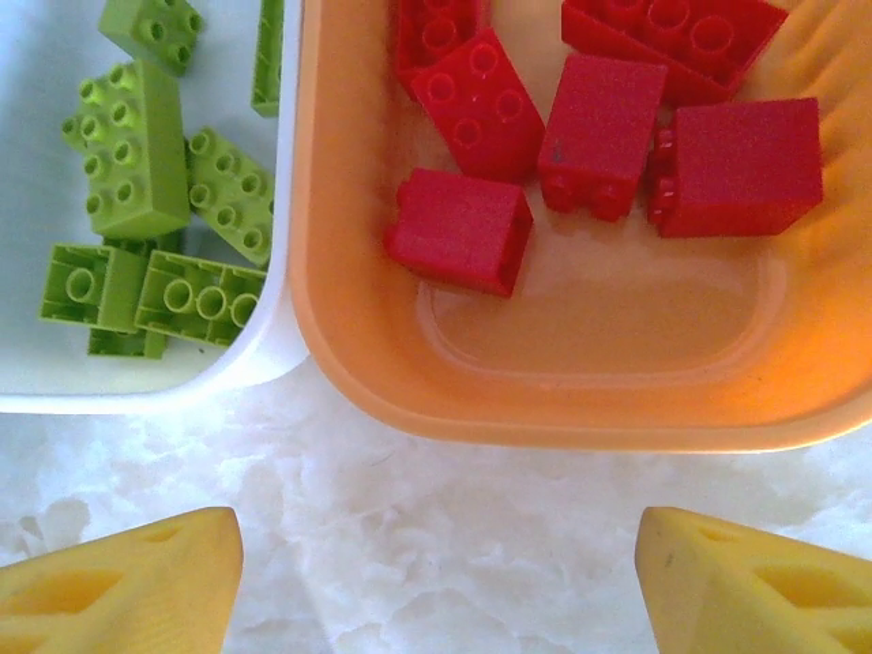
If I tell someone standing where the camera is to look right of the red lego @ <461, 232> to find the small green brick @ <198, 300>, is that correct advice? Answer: no
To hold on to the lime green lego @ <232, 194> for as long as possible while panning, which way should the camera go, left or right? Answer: left
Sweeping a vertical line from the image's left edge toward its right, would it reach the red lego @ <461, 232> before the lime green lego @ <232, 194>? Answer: no
